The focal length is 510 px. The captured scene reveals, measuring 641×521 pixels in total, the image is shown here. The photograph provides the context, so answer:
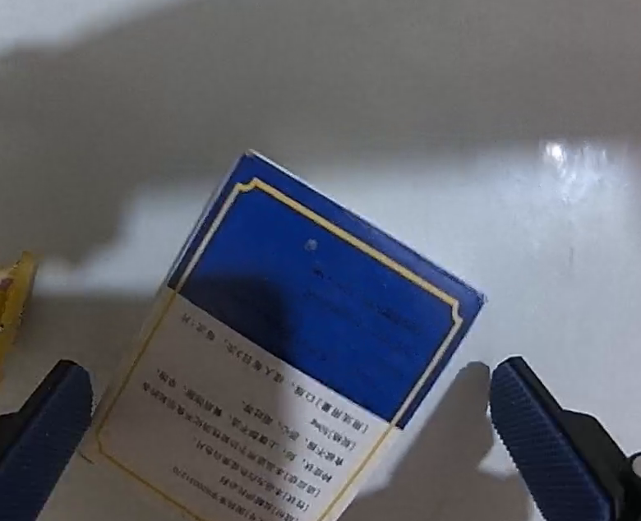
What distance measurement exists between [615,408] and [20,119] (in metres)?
0.195

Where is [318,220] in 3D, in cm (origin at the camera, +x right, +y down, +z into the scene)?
(0.0, -0.8, 10.5)

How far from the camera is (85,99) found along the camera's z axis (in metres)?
0.127

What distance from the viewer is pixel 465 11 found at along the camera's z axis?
12.3cm

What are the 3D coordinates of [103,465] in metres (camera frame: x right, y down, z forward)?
(-0.053, 0.052, 0.109)

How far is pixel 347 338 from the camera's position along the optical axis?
0.346 ft

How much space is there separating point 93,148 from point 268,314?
0.229 ft

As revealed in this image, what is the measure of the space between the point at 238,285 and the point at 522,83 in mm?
91

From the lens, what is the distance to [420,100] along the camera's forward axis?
12.4 cm

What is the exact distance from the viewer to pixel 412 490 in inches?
4.96

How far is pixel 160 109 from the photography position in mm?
126

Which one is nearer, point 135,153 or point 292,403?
point 292,403

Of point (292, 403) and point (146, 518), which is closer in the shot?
point (292, 403)

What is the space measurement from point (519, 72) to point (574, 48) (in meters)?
0.021

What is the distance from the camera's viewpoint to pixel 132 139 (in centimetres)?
12.7

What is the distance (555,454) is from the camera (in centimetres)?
8.3

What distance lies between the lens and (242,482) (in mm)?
107

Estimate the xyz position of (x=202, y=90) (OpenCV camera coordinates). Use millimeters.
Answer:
(-31, -45, 126)

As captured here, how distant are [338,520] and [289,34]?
0.133m

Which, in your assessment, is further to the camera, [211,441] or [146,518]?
[146,518]

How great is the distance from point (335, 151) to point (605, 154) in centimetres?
7.6
